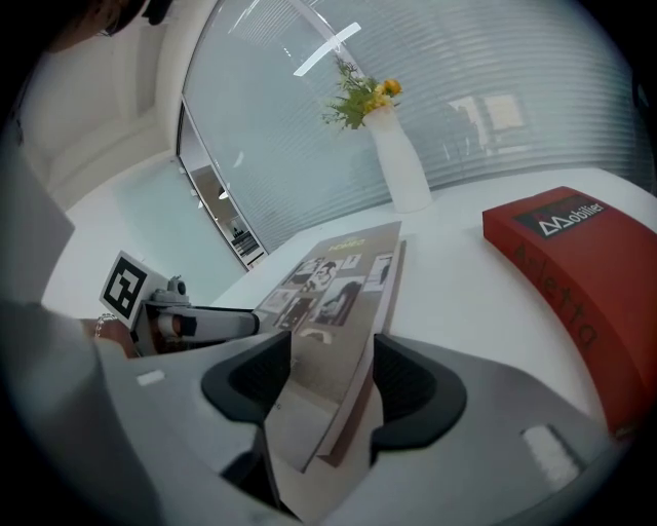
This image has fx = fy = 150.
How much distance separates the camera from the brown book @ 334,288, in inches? 6.6 in.
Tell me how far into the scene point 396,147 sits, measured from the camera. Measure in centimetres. 27.6 cm.
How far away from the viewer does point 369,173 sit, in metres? 0.487 m.
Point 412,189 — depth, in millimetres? 309 mm.
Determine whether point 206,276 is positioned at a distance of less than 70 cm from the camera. No.
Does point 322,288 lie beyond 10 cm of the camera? Yes.
